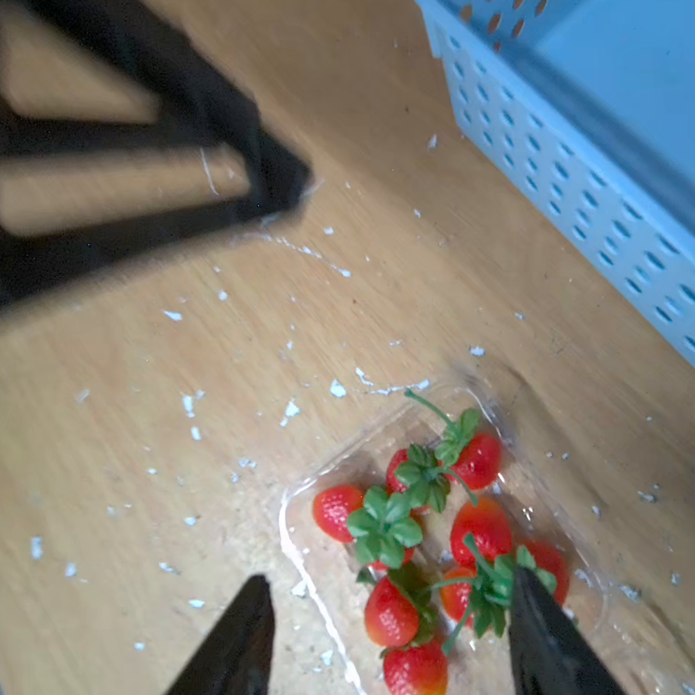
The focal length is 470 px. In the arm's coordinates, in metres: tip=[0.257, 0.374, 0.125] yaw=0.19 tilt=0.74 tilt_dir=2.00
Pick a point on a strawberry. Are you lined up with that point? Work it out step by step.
Strawberry: at (339, 500)
Spot straight below the gripper: (431, 523)
Offset right in the image ≈ -0.038 m
Offset up in the image ≈ 0.008 m
Image right, in the arm's axes = (cos(yaw), sin(yaw)) = (cos(0.19), sin(0.19)) = (0.982, 0.189)
Image up, in the arm's axes = (-sin(yaw), cos(yaw)) = (-0.189, 0.982)
Move = offset right · image right + offset up · image up = -0.038 · (0.982, 0.189) + 0.008 · (-0.189, 0.982) = (-0.039, 0.001) m
New position = tip + move = (0.257, 0.374) + (-0.039, 0.001) = (0.218, 0.375) m
Distance to move = √((-0.039)² + 0.001²) = 0.039 m
Lined up (within 0.02 m)? 0.039 ≥ 0.02, so no
